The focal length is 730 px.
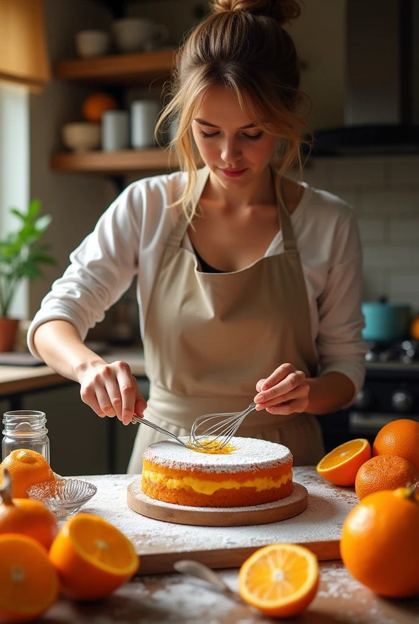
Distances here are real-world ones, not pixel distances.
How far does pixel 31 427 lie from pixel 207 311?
486 mm

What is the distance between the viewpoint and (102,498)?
114 cm

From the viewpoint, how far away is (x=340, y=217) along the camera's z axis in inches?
62.6

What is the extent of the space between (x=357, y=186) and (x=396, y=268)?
1.28 ft

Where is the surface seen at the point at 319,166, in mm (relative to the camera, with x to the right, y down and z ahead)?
(482, -637, 3193)

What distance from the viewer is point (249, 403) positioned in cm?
150

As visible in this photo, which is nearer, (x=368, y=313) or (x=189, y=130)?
(x=189, y=130)

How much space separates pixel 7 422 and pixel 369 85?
2313 mm

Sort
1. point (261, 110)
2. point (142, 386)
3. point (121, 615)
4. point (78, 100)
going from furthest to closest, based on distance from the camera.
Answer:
point (78, 100) → point (142, 386) → point (261, 110) → point (121, 615)

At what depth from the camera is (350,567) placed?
2.72 feet

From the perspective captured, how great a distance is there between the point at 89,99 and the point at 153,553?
2.63 metres

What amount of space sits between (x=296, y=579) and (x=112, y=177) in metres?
2.86

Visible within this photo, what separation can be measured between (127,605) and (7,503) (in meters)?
0.18

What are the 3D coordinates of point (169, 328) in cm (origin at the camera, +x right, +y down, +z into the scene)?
(-8, 3, 154)

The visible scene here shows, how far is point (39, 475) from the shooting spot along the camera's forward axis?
104 cm

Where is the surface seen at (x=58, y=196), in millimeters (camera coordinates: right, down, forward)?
(-657, -501, 3164)

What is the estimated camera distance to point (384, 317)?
2.88 m

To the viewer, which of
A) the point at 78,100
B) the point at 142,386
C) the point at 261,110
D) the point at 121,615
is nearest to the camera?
the point at 121,615

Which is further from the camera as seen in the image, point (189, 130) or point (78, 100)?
point (78, 100)

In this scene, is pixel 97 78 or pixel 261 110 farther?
pixel 97 78

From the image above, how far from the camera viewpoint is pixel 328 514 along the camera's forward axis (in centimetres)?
107

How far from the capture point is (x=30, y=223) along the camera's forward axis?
267 cm

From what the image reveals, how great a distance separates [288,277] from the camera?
1.54 metres
